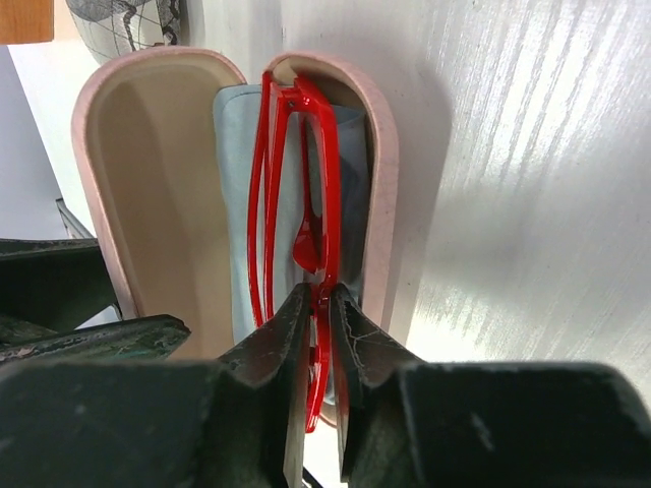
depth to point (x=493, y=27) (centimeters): 9.2
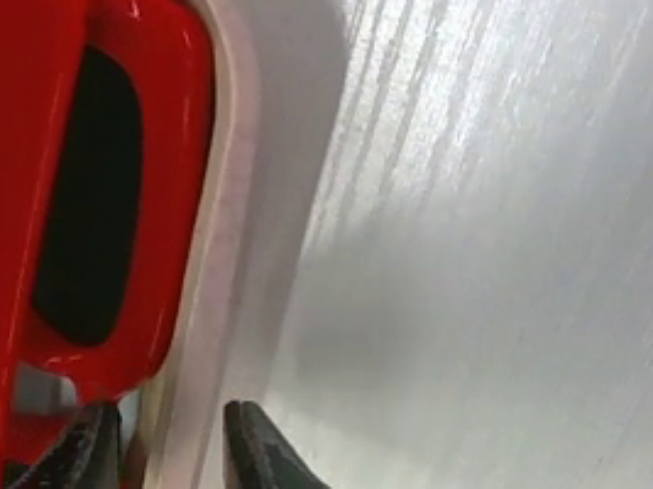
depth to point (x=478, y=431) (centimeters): 14.4
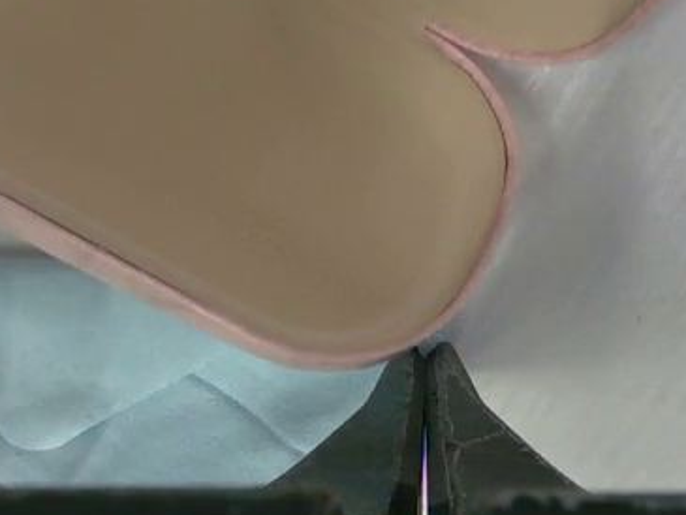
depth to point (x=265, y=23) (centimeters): 12.3
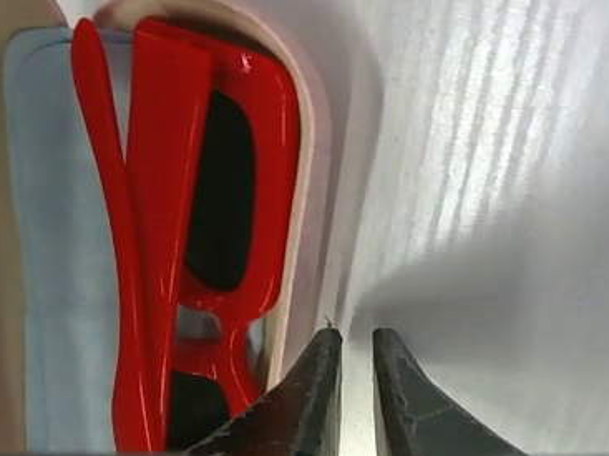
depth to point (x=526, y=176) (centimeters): 11.8
